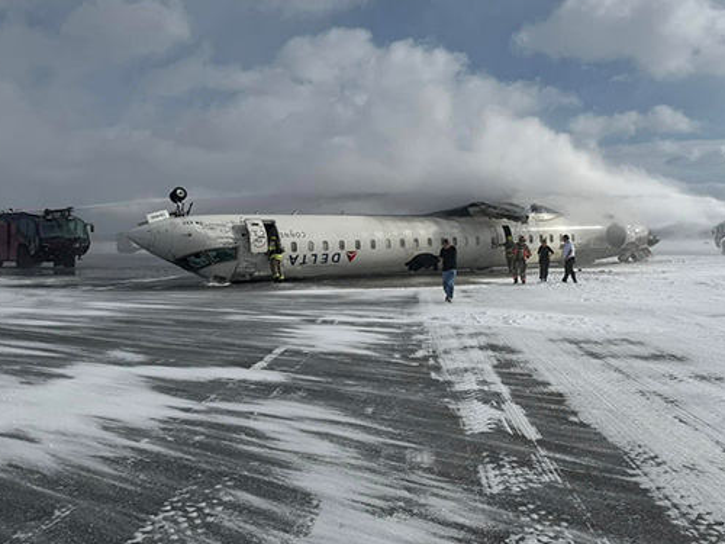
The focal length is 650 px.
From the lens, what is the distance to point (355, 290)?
2288 cm

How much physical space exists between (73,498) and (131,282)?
2489 centimetres

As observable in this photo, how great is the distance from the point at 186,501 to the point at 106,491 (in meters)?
0.68

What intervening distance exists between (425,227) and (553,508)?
24975 mm

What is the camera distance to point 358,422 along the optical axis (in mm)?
6712

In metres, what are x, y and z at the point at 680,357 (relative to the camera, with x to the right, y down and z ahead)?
(4.84, 1.30, 9.77)

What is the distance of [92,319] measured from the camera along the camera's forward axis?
15.4m

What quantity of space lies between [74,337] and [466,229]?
20.4 m

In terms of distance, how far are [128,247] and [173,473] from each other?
77769mm

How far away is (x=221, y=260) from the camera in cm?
2517

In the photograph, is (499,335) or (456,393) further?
(499,335)

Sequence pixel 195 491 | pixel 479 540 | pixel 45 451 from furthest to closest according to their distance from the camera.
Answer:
pixel 45 451
pixel 195 491
pixel 479 540

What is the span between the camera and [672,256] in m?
51.9

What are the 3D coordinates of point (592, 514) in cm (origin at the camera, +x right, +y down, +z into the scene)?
(152, 160, 434)

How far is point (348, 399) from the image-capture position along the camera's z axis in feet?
25.2

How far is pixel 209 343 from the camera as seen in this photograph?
11883mm

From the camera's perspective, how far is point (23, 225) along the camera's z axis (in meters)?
37.7

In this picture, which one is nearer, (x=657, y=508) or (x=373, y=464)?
(x=657, y=508)

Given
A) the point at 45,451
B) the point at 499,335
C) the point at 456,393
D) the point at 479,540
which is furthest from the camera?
the point at 499,335

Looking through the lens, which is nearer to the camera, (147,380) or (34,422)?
(34,422)

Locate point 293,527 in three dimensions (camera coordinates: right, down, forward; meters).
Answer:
(-0.43, 1.61, 4.25)

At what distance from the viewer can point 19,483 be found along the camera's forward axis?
515cm

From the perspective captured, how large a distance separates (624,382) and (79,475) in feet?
20.5
